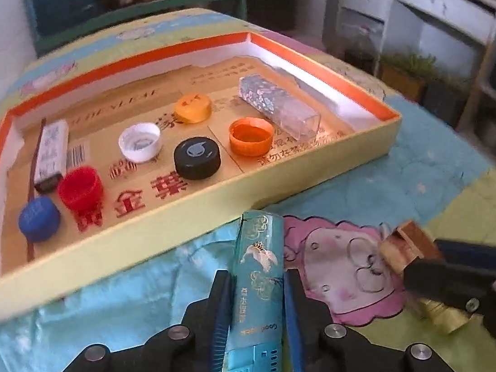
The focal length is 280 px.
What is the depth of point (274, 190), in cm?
15.3
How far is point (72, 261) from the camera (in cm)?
10.5
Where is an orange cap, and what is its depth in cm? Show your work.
Position in the image: (250, 133)
Edge pixels: (229, 137), (272, 137)
Span in the image = 272 - 229 = 43 px
Real span ~ 3.1 cm
Depth = focal length * real span / span in the image = 280 * 3.1 / 43 = 20.2 cm
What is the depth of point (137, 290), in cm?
12.5
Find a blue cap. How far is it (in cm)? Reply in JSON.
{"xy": [39, 219], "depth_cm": 13.3}
